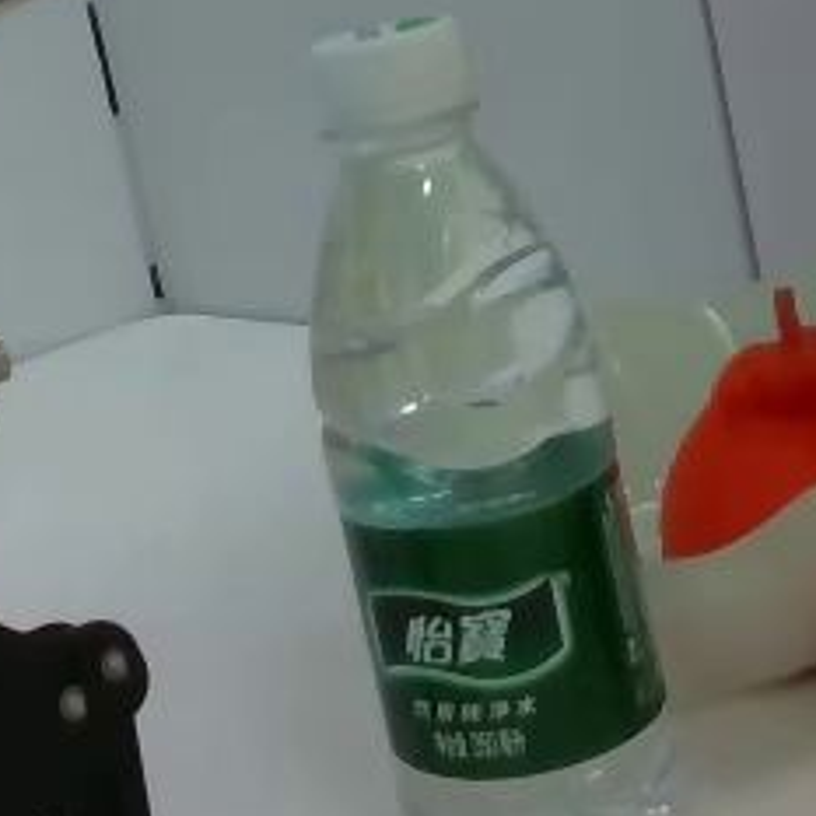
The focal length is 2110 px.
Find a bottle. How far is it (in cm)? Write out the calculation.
Pixel: (460, 383)
Opposite edges: (335, 486), (610, 431)
Apparent size = sqrt((610 - 335)^2 + (486 - 431)^2) = 280 px
True size: about 5.7 cm
Depth = focal length * true size / apparent size = 2110 * 5.7 / 280 = 43.0 cm
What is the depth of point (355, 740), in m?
0.523
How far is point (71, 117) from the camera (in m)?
1.036
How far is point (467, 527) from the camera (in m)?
0.416
